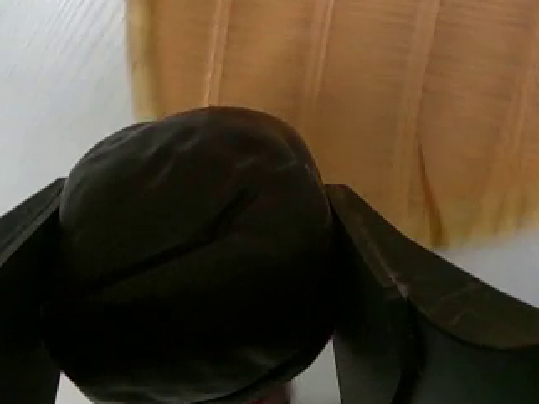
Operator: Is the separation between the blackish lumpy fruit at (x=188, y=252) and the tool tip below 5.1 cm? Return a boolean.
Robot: true
